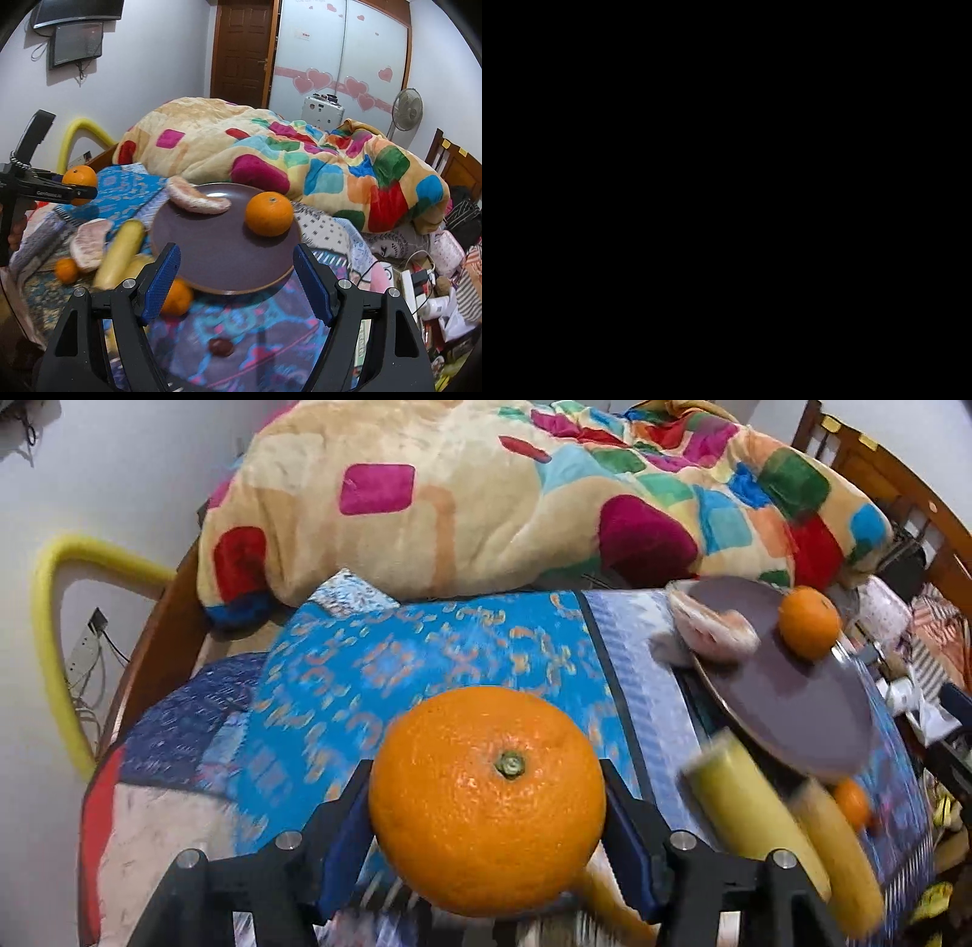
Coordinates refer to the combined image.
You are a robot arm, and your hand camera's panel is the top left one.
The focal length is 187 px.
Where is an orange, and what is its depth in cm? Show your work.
Position in the image: (269, 214)
Opposite edges: (244, 214), (293, 214)
Span in the image = 293 - 244 = 49 px
Real span ≈ 6.2 cm
Distance from the camera = focal length * real span / span in the image = 187 * 6.2 / 49 = 23.7 cm
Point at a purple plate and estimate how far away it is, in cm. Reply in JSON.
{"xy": [217, 253], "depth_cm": 21.5}
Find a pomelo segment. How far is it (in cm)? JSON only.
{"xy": [197, 200], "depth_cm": 25.1}
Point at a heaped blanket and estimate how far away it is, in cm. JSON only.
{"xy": [271, 150], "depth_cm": 55.9}
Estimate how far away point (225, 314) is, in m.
0.161
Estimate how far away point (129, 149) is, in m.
0.623
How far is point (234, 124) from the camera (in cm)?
71.0
